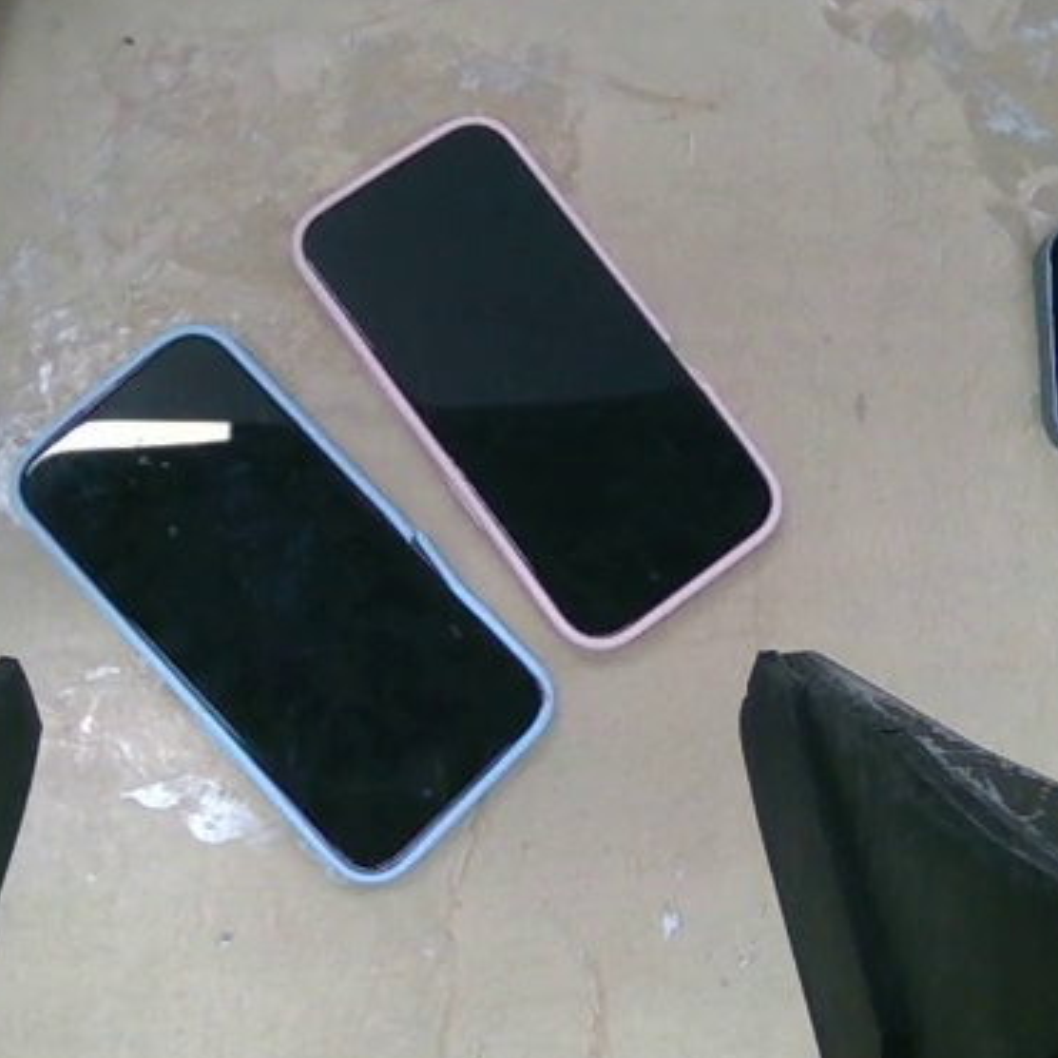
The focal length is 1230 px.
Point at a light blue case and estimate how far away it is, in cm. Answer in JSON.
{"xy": [286, 597], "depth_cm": 32.7}
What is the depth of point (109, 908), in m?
0.321
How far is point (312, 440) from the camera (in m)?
0.336
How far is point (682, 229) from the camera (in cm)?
36.8
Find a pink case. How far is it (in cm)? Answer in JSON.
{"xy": [534, 377], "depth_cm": 34.3}
